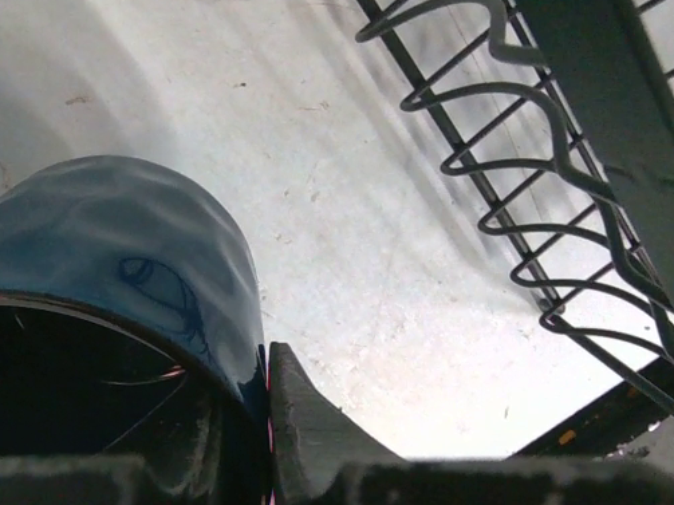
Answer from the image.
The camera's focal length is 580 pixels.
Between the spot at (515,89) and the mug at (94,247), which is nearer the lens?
mug at (94,247)
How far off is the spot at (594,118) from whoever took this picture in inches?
2.6
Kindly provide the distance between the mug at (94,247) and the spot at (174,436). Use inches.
1.6
